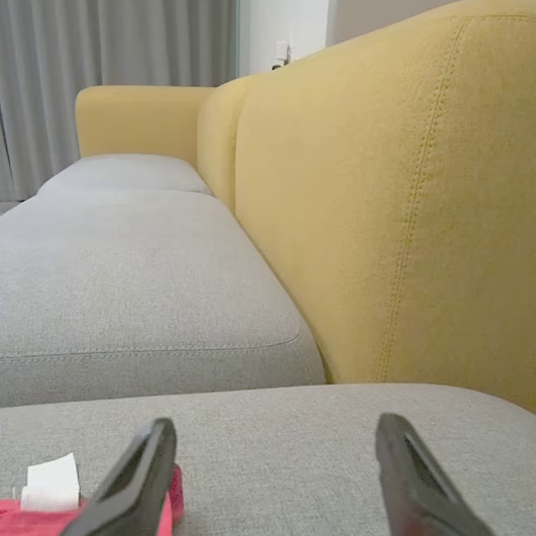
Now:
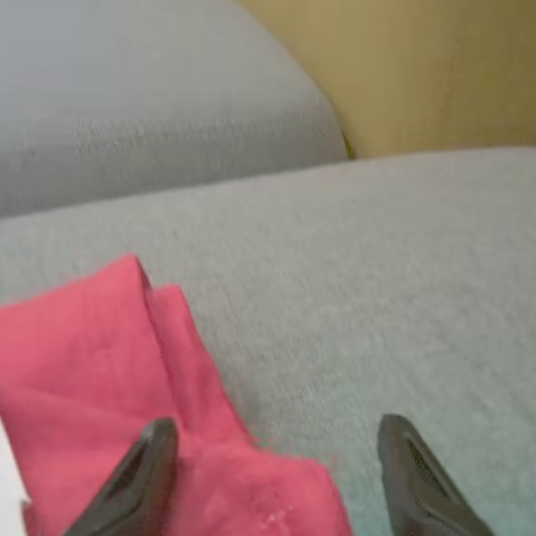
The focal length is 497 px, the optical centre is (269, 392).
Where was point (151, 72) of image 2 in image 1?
[184, 307]
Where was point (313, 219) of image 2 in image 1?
[264, 426]
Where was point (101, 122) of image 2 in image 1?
[142, 339]
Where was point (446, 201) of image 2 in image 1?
[356, 422]
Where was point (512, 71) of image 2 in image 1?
[433, 332]
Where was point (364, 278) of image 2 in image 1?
[284, 468]
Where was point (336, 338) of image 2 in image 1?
[255, 503]
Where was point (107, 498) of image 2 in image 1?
on the gripper
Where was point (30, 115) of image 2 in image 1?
[93, 329]
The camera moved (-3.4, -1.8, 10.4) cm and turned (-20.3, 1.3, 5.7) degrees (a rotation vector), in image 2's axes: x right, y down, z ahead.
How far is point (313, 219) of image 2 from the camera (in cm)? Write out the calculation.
In image 1: (264, 426)
Lens distortion: small
Without the rotation = (264, 426) rotated by (20.3, -1.3, -5.7) degrees = (247, 247)
Parallax in x = 247 - 313 = -66 px
Pixels from centre = 247 - 269 = -22 px
Depth = (focal length * move right - pixels from centre * move ahead) / parallax = (497 * (-3.4) - (-22) * 10.4) / (-66) = (-1689.8 - (-228.8)) / (-66) = -1461 / (-66) = 22.1 cm
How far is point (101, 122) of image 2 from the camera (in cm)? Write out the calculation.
In image 1: (142, 339)
Lens distortion: small
Without the rotation = (142, 339) rotated by (20.3, -1.3, -5.7) degrees = (101, 161)
Parallax in y = 161 - 122 = 39 px
Pixels from centre = 161 - 392 = -231 px
Depth = (focal length * move down - pixels from centre * move ahead) / parallax = (497 * (-1.8) - (-231) * 10.4) / 39 = (-894.6 - (-2402.4)) / 39 = 1507.8 / 39 = 38.7 cm
